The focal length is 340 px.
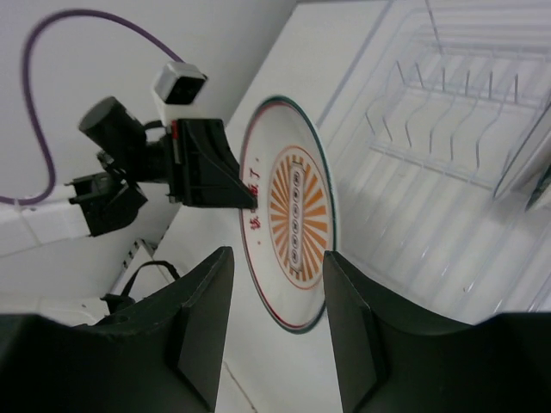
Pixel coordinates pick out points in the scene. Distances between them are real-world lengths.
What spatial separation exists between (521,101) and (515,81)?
3.0 cm

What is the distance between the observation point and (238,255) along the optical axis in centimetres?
62.5

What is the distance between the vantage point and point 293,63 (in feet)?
2.37

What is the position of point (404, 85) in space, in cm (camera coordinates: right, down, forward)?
(18.9, -19.3, 52.0)

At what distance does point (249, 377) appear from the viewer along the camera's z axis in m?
0.52

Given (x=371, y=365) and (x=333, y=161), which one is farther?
(x=333, y=161)

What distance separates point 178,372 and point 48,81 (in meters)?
0.79

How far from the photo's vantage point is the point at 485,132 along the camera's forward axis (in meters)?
0.42

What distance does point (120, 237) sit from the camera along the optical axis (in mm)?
882

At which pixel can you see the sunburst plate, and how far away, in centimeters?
(293, 215), 29.1 centimeters

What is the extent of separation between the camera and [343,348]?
10.7cm

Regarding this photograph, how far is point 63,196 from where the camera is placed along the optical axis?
1.362 feet

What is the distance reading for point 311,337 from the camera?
47.4 centimetres

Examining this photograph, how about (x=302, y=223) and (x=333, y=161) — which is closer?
(x=302, y=223)

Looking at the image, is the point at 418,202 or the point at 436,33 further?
the point at 436,33

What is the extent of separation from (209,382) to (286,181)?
20.9cm

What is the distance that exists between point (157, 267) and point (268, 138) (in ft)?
1.89

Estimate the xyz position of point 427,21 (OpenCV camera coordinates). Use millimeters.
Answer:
(232, -303, 535)
